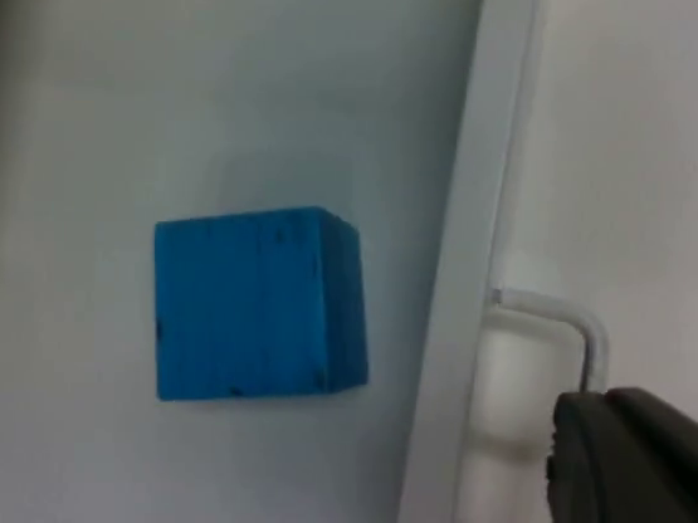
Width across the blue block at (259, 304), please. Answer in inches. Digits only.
2.7
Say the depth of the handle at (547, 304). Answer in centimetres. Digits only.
23.8
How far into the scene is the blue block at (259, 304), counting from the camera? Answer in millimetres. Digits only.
216
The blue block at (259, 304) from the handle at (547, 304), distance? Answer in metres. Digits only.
0.090
